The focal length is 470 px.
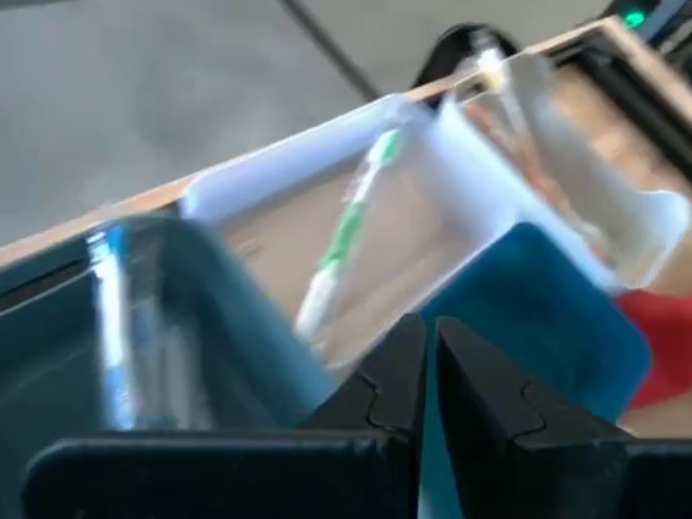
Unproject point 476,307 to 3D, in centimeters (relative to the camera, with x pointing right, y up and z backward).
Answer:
(9.9, -3.7, -34.7)

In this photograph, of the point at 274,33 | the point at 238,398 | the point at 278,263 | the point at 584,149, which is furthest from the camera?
the point at 274,33

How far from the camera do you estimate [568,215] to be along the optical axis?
38.4 cm

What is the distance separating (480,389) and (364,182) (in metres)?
0.28

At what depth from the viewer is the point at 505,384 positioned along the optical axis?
2.74 inches

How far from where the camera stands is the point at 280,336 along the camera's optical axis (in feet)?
0.73

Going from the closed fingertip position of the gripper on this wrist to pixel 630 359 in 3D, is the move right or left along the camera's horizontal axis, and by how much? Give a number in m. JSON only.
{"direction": "right", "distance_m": 0.171}

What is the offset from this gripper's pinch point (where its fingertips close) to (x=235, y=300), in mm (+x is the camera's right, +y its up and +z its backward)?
(-74, 0, -130)

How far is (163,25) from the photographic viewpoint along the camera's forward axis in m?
1.57

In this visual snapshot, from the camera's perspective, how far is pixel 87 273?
22.4 centimetres

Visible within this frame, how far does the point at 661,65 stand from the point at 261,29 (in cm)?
142.4

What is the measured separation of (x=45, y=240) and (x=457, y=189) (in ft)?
0.87

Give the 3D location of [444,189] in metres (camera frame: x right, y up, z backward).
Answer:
(0.076, 0.053, -0.352)

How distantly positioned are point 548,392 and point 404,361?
0.079 feet

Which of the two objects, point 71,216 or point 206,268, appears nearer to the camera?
point 206,268

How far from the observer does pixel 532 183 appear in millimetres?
355

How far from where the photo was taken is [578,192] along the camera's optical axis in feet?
1.30

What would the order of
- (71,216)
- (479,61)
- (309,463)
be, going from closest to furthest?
1. (309,463)
2. (479,61)
3. (71,216)

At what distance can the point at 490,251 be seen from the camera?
1.025 feet

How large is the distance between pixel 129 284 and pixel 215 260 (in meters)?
0.04

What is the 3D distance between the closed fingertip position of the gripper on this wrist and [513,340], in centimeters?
26.2

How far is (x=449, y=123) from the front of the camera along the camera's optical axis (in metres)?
0.33

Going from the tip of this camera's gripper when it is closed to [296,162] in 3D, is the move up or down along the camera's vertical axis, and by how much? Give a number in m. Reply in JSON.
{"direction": "up", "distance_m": 0.083}

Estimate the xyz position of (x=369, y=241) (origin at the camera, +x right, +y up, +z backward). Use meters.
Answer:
(0.018, 0.013, -0.343)

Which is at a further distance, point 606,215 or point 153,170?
point 153,170

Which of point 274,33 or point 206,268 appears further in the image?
point 274,33

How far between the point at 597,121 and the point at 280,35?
4.818ft
